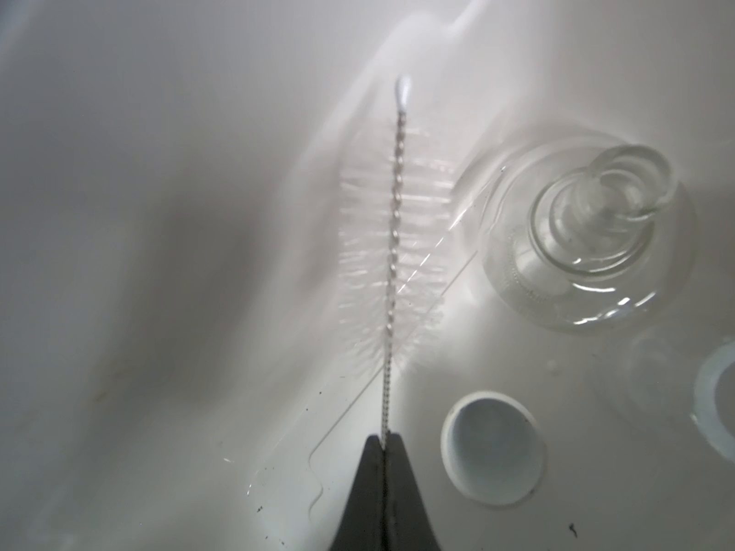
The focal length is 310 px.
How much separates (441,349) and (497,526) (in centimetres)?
9.0

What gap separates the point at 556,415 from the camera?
15.7 cm

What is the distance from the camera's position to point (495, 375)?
0.168 m

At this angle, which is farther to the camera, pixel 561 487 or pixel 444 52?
pixel 561 487

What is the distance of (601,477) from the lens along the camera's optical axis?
0.484 ft

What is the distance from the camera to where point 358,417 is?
19.1cm

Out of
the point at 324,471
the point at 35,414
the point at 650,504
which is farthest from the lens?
the point at 324,471

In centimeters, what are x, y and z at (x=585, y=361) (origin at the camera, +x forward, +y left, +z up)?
(15.4, -11.3, -4.1)

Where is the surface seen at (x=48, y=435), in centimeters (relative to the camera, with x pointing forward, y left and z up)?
(8.4, 8.3, -3.9)

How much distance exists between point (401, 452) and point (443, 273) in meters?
0.114

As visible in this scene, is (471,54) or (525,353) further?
(525,353)

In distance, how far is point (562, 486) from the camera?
0.152m

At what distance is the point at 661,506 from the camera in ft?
0.453

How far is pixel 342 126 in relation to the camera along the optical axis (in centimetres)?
8.2

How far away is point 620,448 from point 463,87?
6.80 inches

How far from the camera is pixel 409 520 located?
2.45 inches

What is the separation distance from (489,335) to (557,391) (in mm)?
42

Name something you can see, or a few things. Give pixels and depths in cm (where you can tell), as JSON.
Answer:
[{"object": "tiny white dish", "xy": [492, 448], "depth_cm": 13.5}, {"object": "flask", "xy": [585, 239]}, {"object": "thin brush", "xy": [394, 228]}]
